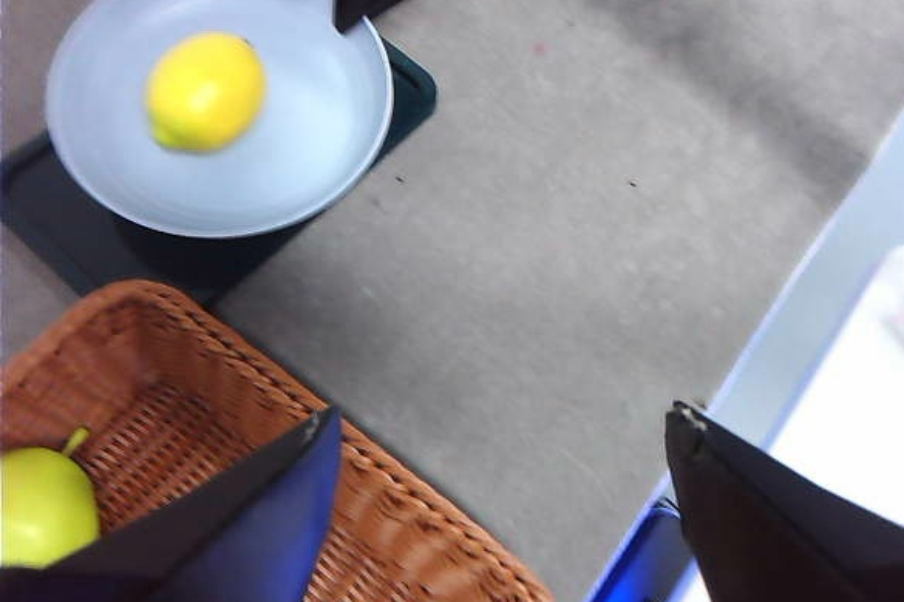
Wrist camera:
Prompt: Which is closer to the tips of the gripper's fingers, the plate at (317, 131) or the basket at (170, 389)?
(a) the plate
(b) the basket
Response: b

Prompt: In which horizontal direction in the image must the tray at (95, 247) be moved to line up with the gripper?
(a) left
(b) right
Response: b

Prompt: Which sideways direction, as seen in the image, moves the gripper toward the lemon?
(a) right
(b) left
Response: b

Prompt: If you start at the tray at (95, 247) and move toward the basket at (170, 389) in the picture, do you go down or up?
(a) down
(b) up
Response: a

